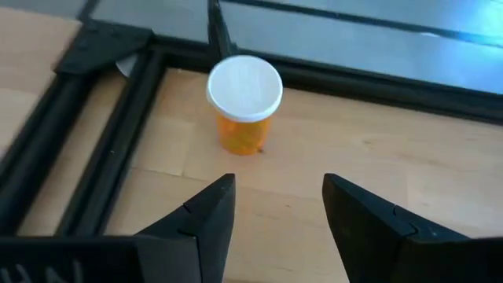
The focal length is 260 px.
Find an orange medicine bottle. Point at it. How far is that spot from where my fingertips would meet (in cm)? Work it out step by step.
Where the fingertips would meet: at (277, 188), depth ≈ 11.0 cm
Orange medicine bottle: at (244, 102), depth ≈ 14.7 cm
Ahead = object depth - fingertip depth = 14.7 - 11.0 = 3.7 cm
Right of the fingertips ≈ -1.6 cm
Down from the fingertips ≈ -4.3 cm
Total distance = sqrt(ahead^2 + right^2 + down^2) = sqrt(3.7^2 + (-1.6)^2 + (-4.3)^2) = 5.9 cm
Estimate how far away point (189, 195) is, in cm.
18.8
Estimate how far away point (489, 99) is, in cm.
23.8
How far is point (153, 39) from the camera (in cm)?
21.3
